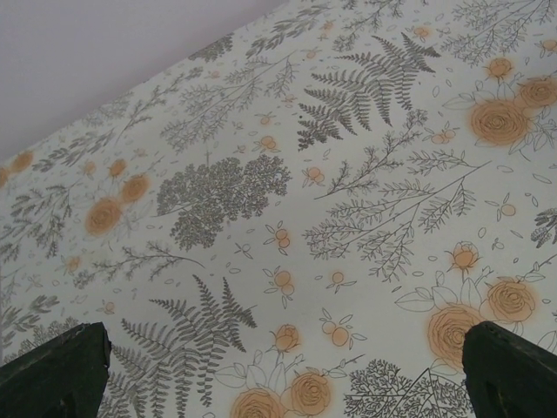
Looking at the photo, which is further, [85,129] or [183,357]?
[85,129]

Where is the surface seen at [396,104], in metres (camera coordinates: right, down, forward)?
(0.105, -0.093, 0.333)

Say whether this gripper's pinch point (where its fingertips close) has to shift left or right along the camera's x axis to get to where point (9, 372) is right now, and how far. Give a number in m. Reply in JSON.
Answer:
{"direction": "left", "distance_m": 0.050}

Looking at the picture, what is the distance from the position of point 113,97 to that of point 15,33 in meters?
0.12

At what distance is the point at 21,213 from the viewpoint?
0.40 meters

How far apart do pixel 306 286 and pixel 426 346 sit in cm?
9.1

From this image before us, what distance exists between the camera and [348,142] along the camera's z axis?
330 mm

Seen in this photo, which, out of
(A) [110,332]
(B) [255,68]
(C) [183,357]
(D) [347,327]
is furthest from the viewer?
(B) [255,68]

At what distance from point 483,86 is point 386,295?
197mm

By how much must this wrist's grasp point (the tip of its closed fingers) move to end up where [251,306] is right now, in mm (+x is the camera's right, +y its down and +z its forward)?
(-23, 41, 196)

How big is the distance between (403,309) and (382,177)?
0.349 ft

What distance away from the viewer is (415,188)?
0.969ft

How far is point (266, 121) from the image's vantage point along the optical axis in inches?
14.35

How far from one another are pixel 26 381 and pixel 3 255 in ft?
1.31

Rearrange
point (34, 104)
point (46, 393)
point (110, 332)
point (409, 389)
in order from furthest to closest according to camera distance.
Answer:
point (34, 104) → point (110, 332) → point (409, 389) → point (46, 393)

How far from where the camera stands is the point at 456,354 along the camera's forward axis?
0.24 meters

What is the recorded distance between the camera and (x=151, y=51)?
0.43 meters

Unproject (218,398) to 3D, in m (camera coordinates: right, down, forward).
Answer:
(-0.043, 0.136, 0.269)

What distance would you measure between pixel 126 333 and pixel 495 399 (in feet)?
0.96

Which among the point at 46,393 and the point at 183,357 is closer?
the point at 46,393

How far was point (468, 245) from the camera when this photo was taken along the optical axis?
0.27 m

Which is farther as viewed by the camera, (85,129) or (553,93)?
(85,129)

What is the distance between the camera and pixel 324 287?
0.28 m

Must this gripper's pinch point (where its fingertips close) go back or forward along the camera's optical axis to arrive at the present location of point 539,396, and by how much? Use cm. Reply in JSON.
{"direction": "back", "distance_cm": 2.8}

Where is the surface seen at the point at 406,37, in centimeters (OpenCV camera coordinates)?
(12.4, -16.5, 36.2)

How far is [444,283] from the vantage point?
0.26 meters

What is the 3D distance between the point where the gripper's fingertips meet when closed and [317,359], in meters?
0.18
